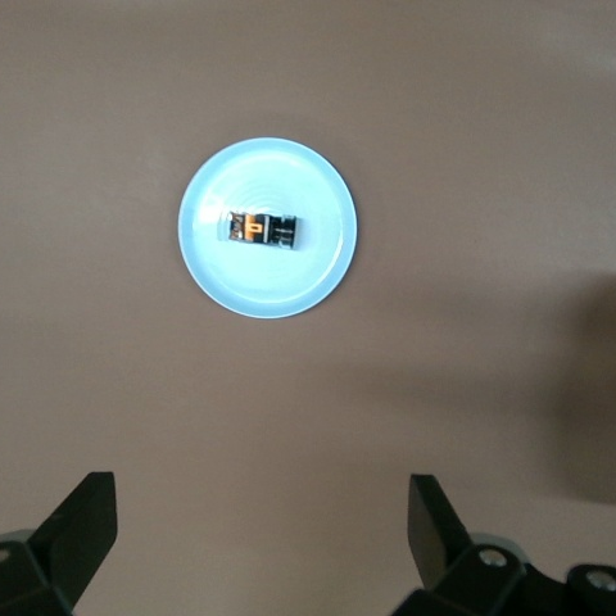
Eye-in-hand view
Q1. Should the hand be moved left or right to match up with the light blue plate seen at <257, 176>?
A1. Left.

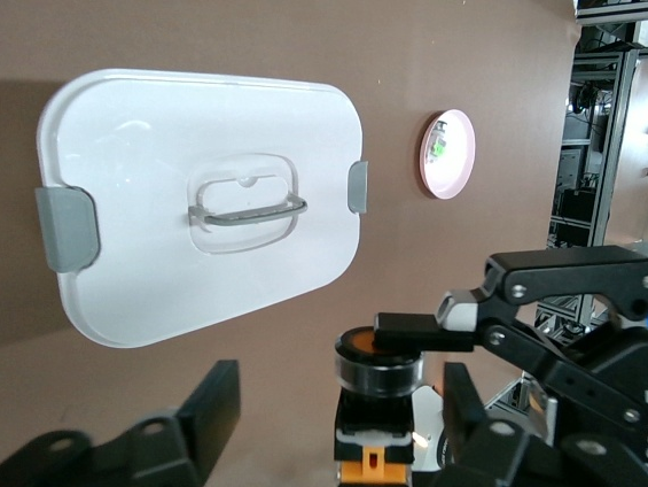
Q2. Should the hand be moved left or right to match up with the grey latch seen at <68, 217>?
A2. Left.

